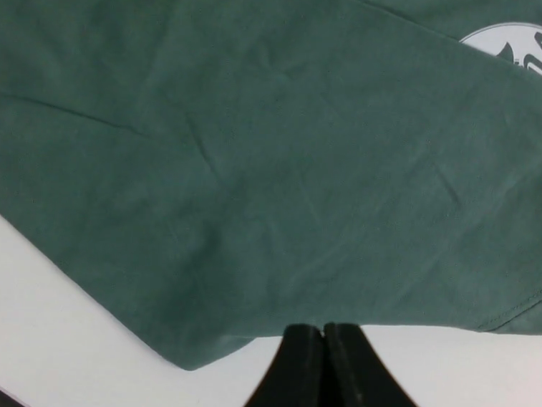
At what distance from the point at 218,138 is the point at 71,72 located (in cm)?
8.6

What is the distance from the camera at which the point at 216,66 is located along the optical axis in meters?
0.321

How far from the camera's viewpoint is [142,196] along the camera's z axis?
0.328 metres

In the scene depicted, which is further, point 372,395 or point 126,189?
point 126,189

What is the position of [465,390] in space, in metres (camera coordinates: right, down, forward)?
(0.091, 0.087, 0.301)

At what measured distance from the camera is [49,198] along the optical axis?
0.338 meters

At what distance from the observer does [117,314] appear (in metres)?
0.329

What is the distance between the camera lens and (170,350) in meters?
0.323

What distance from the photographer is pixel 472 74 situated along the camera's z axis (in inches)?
11.81

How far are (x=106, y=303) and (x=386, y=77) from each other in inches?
7.00

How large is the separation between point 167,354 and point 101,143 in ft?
0.361

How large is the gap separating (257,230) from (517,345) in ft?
0.440

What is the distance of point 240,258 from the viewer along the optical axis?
0.319 metres

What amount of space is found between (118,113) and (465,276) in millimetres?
187

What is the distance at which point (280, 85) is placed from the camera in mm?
312

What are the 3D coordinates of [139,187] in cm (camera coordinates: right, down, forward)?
(-6.6, -0.8, 32.8)

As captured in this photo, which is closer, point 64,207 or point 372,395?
point 372,395

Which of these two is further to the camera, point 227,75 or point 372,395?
point 227,75

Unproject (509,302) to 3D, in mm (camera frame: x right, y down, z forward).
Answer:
(110, 46, 296)

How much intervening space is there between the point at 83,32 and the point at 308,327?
0.270 metres

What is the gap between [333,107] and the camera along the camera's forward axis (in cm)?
30.8
